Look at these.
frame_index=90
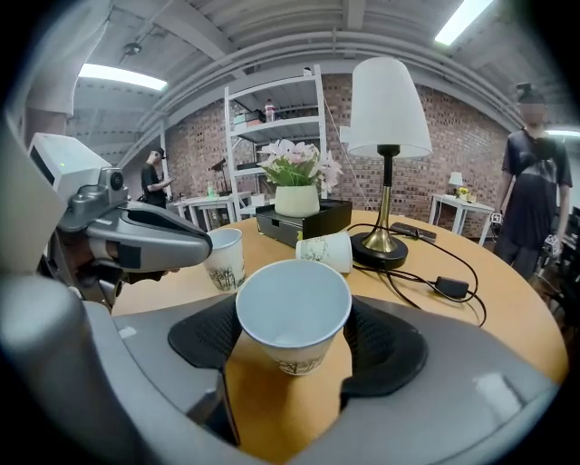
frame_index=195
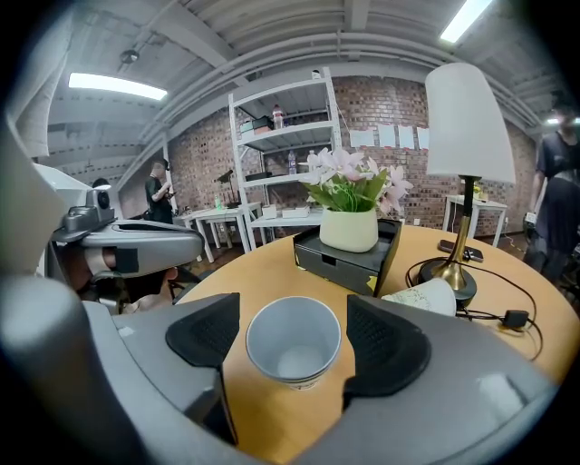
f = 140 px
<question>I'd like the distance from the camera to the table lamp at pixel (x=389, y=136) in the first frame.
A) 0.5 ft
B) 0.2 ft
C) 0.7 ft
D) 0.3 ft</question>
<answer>A</answer>
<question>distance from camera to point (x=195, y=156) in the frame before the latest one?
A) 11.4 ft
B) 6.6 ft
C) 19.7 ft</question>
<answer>B</answer>
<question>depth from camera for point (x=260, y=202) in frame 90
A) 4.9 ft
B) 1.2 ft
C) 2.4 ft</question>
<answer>A</answer>
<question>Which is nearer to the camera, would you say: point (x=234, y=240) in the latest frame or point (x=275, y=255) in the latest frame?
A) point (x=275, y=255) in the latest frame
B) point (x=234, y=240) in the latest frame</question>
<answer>A</answer>
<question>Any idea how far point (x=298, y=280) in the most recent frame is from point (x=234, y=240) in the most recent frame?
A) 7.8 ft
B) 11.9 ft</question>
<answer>A</answer>
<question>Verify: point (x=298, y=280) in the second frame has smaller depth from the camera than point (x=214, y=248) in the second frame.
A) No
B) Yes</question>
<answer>B</answer>
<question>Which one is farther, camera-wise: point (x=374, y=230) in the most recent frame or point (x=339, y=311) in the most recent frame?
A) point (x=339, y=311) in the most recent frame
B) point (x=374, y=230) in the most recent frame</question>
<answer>B</answer>
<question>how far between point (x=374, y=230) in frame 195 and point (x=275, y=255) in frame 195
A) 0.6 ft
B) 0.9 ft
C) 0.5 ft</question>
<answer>B</answer>
